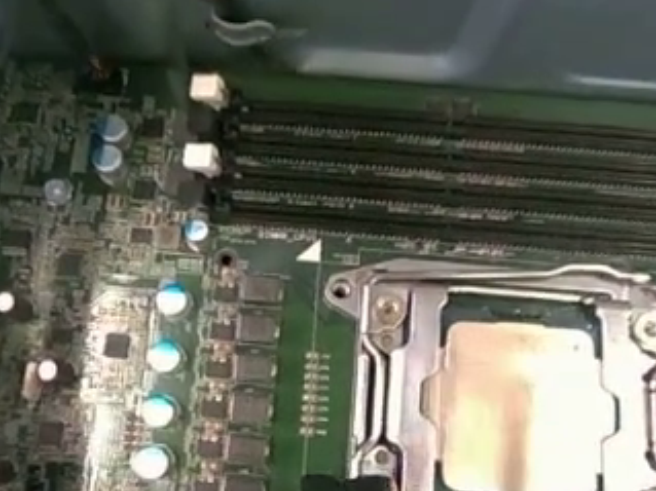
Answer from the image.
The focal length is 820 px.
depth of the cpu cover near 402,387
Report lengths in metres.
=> 0.212
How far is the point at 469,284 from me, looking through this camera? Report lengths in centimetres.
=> 22.1
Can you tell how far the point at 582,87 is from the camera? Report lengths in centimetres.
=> 23.6
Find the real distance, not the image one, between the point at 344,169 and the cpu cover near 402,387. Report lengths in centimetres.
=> 6.2
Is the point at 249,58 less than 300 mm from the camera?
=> yes
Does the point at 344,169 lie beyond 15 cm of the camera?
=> yes
